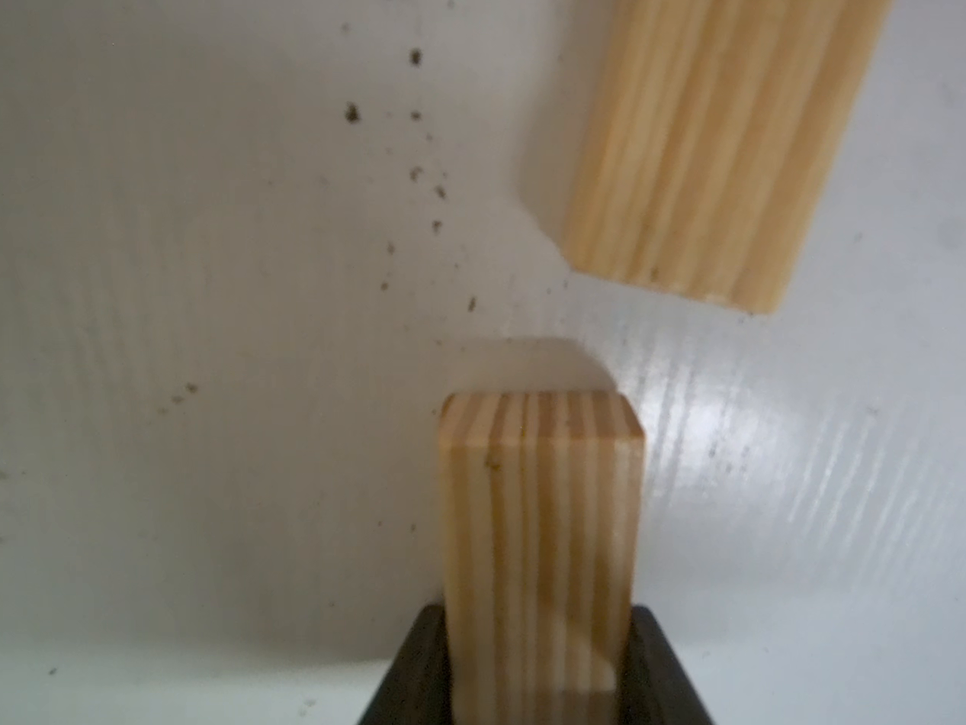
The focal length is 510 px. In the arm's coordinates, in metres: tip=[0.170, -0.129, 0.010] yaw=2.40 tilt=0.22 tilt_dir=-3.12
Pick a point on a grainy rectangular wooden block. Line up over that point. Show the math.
Grainy rectangular wooden block: pixel (541, 506)
Where the gripper would land: (538, 631)
Error right in the image ≈ -0.001 m
Error up in the image ≈ 0.033 m
Image right, in the arm's axes = (cos(yaw), sin(yaw)) = (cos(2.40), sin(2.40)) = (-0.737, 0.675)
Image up, in the arm's axes = (-sin(yaw), cos(yaw)) = (-0.675, -0.737)
Move = error right × image right + error up × image up = -0.001 × (-0.737, 0.675) + 0.033 × (-0.675, -0.737) = (-0.022, -0.025) m
Target = tip + move = (0.170, -0.129) + (-0.022, -0.025) = (0.148, -0.154) m
Length of the move = √((-0.022)² + (-0.025)²) = 0.033 m
Lined up already (within 0.02 m)? 0.033 ≥ 0.02, so no
